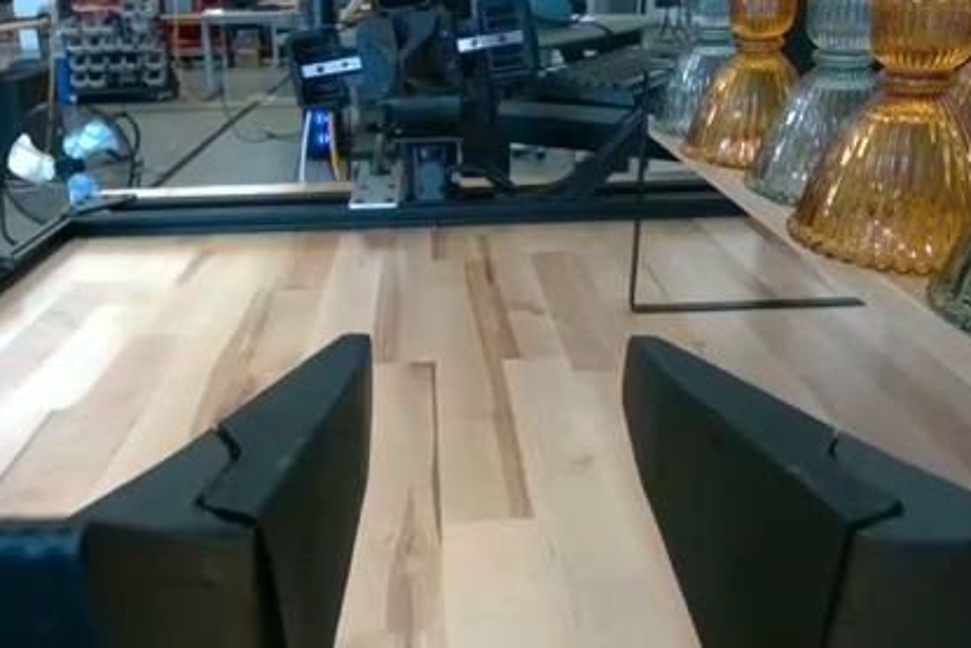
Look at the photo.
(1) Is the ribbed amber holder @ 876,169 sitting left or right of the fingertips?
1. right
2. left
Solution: 1
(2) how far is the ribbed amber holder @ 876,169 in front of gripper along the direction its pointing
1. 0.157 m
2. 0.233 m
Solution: 1
